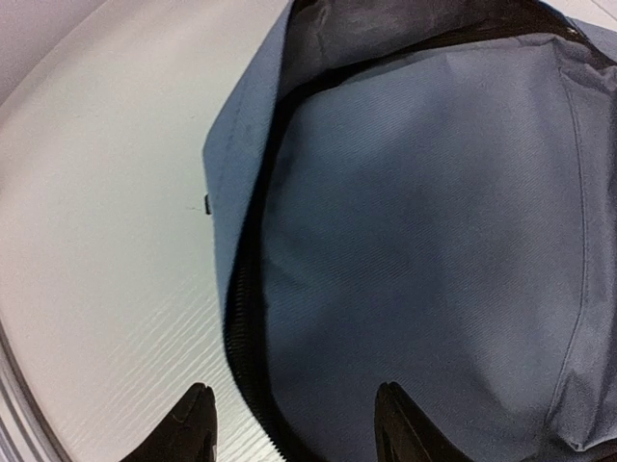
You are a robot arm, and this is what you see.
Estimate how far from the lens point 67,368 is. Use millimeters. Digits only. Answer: 190
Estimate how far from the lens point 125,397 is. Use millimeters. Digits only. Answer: 181
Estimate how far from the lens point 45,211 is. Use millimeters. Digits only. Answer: 230
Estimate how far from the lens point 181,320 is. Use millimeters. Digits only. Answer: 190
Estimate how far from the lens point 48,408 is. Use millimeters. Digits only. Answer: 183
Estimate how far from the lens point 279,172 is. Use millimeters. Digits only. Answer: 181
